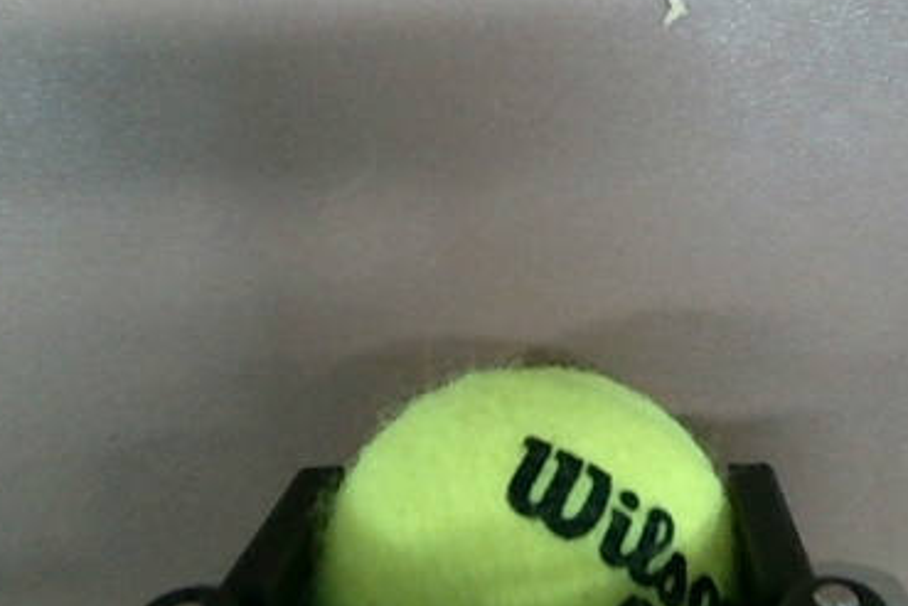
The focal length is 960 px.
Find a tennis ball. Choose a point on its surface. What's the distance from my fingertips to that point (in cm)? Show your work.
Where the fingertips would meet: at (536, 508), depth ≈ 16.4 cm
Tennis ball: at (522, 565), depth ≈ 11.5 cm
Forward = object depth - fingertip depth = 11.5 - 16.4 = -4.9 cm
Right of the fingertips ≈ 0.2 cm
Down from the fingertips ≈ -1.1 cm
Total distance = √(forward² + right² + down²) = √((-4.9)² + 0.2² + (-1.1)²) = 5.0 cm
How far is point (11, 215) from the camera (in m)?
0.162
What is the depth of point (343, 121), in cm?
16.3
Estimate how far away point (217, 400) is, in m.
0.167
